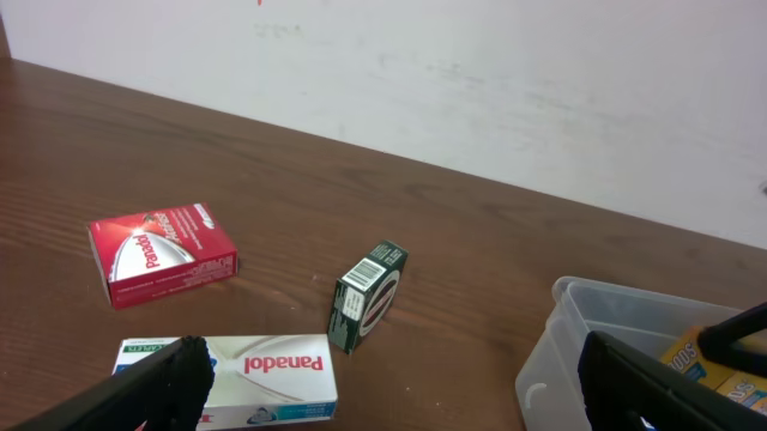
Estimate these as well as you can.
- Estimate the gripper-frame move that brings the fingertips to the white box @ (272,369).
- left 6.8cm, down 11.4cm and forward 9.9cm
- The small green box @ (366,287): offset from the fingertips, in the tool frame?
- left 1.3cm, down 8.5cm and forward 14.1cm
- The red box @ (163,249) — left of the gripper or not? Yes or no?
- yes
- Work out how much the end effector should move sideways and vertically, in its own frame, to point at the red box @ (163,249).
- left 16.6cm and down 7.7cm
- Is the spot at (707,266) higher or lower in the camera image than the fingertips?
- higher
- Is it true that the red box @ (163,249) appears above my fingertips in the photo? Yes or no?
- yes
